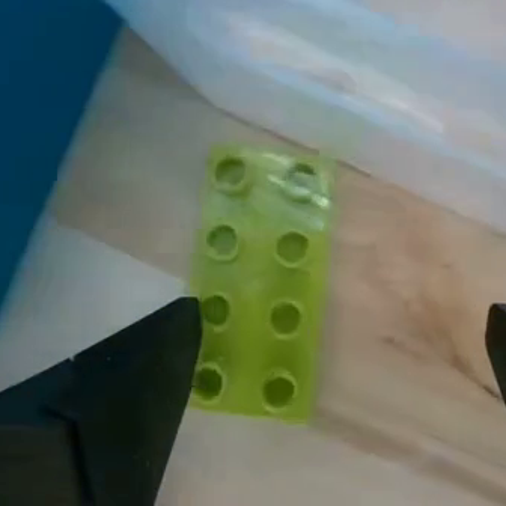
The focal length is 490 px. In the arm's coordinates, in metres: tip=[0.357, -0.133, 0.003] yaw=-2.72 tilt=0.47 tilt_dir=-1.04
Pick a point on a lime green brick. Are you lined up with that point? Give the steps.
Lime green brick: at (259, 279)
Where the gripper would land: (344, 316)
Gap right in the image ≈ -0.021 m
Gap up in the image ≈ 0.009 m
Image right, in the arm's axes = (cos(yaw), sin(yaw)) = (cos(-2.72), sin(-2.72)) = (-0.912, -0.409)
Image up, in the arm's axes = (-sin(yaw), cos(yaw)) = (0.409, -0.912)
Move = gap right * image right + gap up * image up = -0.021 * (-0.912, -0.409) + 0.009 * (0.409, -0.912) = (0.023, 0.000) m
New position = tip + move = (0.357, -0.133) + (0.023, 0.000) = (0.380, -0.133) m
Length of the move = sqrt(0.023^2 + 0.000^2) = 0.023 m
Lined up (within 0.02 m)? 0.023 >= 0.02, so no
